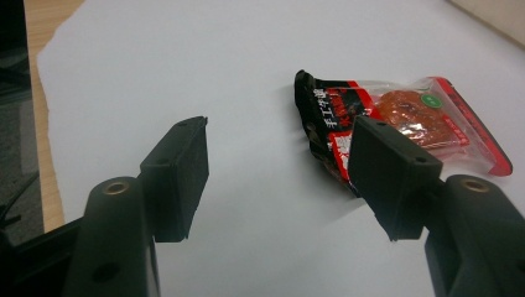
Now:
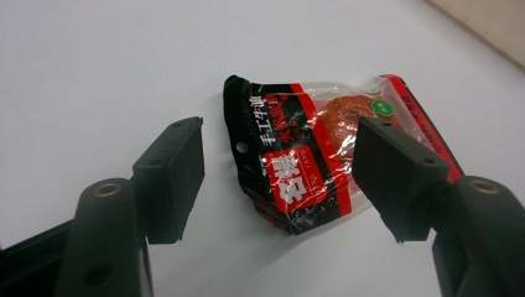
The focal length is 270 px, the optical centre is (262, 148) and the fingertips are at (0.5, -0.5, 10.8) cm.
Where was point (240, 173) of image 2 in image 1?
[312, 146]
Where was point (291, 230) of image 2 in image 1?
[354, 193]
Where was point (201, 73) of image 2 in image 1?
[272, 69]
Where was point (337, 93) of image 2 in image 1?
[390, 89]
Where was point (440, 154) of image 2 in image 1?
[485, 143]
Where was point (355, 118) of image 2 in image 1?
[407, 108]
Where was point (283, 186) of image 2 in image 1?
[345, 159]
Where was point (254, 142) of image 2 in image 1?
[319, 124]
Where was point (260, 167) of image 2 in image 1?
[326, 143]
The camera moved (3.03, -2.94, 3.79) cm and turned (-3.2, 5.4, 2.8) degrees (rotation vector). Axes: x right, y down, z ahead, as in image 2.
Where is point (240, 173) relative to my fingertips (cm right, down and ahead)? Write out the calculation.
Same point in image 1: (312, 146)
Lens distortion: small
Without the rotation = (312, 146) rotated by (3.2, -5.4, -2.8) degrees = (286, 129)
Parallax in x = 286 - 240 = 46 px
Pixels from centre = 286 - 262 = 24 px
Depth = (focal length * move right - pixels from centre * move ahead) / parallax = (270 * 3.03 - 24 * 3.79) / 46 = (818.1 - 90.96) / 46 = 727.14 / 46 = 15.8 cm
Right of the camera = (x - centre x) * depth / focal length = (240 - 262) * 15.8 / 270 = -1.3 cm
Down from the camera = (y - centre y) * depth / focal length = (173 - 148) * 15.8 / 270 = 1.5 cm
From the fingertips = (right, down, depth) - fingertips = (-1.3, 1.5, 15.8) - (0.5, -0.5, 10.8) = (-1.8, 2.0, 5.0) cm
Between the fingers? no
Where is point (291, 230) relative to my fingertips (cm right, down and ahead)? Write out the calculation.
Same point in image 1: (354, 193)
Lens distortion: small
Without the rotation = (354, 193) rotated by (3.2, -5.4, -2.8) degrees = (327, 173)
Parallax in y = 173 - 230 = -57 px
Pixels from centre = 173 - 148 = 25 px
Depth = (focal length * move down - pixels from centre * move ahead) / parallax = (270 * (-2.94) - 25 * 3.79) / (-57) = (-793.8 - 94.75) / (-57) = -888.55 / (-57) = 15.6 cm
Right of the camera = (x - centre x) * depth / focal length = (291 - 262) * 15.6 / 270 = 1.7 cm
Down from the camera = (y - centre y) * depth / focal length = (230 - 148) * 15.6 / 270 = 4.7 cm
From the fingertips = (right, down, depth) - fingertips = (1.7, 4.7, 15.6) - (0.5, -0.5, 10.8) = (1.2, 5.2, 4.8) cm
Between the fingers? no
